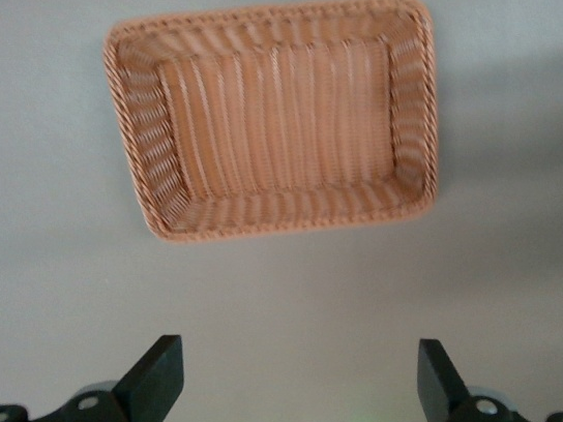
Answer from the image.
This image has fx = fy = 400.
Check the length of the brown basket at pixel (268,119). 347 millimetres
